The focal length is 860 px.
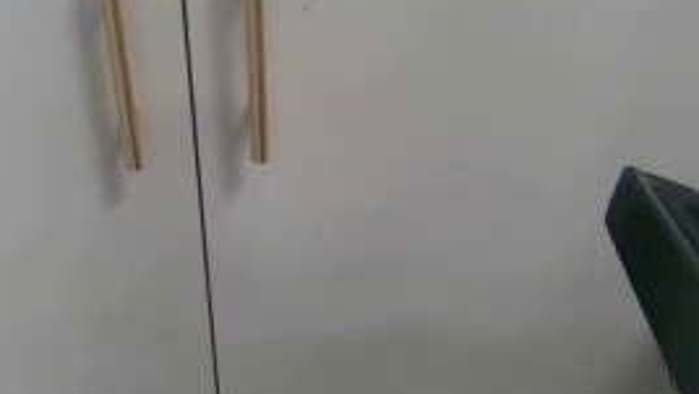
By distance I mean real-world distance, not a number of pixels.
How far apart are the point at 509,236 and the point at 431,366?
0.16 meters

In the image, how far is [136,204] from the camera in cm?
58.9

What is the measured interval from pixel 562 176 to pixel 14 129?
38.5 centimetres

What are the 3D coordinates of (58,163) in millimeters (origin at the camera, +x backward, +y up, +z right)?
(-555, 23, -199)

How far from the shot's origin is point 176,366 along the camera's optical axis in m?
0.71

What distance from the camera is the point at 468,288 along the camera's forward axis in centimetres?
69.7

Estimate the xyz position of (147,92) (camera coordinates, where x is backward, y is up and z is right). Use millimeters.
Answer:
(-531, 66, -131)

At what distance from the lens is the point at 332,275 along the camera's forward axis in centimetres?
66.9

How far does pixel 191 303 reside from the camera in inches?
26.15

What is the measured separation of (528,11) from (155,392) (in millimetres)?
444

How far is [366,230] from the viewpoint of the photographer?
0.64m

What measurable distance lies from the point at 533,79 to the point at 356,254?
7.34 inches

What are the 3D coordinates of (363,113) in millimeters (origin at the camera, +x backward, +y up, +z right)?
(-575, 55, 7)

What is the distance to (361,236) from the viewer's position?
647 millimetres

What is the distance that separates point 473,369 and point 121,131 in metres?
0.40

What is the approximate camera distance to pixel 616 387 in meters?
0.81

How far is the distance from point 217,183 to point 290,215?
63mm

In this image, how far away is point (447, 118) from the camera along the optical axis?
586 millimetres
